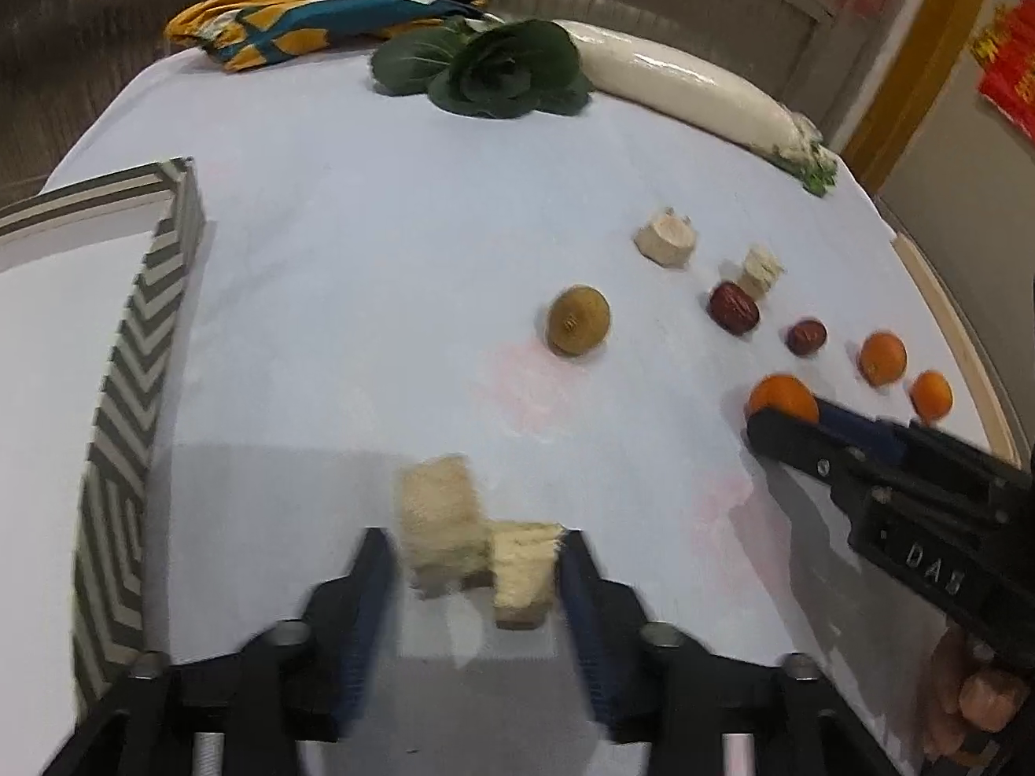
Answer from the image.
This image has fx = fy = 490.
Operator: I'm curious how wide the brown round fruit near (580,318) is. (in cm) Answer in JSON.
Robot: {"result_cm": 2.3}
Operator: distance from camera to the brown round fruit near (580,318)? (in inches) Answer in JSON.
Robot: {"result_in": 6.5}
